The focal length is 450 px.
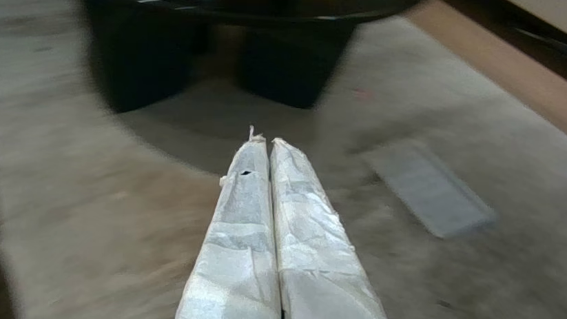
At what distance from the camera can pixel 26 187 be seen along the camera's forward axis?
854 millimetres

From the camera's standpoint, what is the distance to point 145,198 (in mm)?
907

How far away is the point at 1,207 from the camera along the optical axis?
2.654ft

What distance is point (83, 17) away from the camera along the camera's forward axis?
872 mm

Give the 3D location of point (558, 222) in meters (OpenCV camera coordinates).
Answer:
(0.644, 0.151, 1.138)

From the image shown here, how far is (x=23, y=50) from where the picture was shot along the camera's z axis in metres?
1.168

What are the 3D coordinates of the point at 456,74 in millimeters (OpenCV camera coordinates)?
(559, -279, 1562)

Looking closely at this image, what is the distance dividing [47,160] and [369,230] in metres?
0.719

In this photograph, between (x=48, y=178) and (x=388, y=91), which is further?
(x=388, y=91)

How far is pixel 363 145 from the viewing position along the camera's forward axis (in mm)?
1187

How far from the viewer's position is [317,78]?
1.162 metres

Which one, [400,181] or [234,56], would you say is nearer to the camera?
[400,181]

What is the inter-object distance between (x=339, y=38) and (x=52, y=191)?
0.722m

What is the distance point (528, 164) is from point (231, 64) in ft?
2.821

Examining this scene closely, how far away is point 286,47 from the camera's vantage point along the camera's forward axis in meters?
1.116

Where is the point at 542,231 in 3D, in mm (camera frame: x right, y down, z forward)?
(590, 169, 1102)

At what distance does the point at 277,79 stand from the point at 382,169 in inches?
13.86

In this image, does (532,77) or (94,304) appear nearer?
(94,304)

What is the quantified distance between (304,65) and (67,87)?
0.611 metres

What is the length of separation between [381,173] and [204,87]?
51.8 cm

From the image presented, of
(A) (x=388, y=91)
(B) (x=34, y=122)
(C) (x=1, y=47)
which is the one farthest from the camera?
(A) (x=388, y=91)

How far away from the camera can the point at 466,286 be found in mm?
937

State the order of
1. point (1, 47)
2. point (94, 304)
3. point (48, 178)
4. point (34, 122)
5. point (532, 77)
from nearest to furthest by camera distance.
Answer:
point (94, 304), point (48, 178), point (34, 122), point (1, 47), point (532, 77)
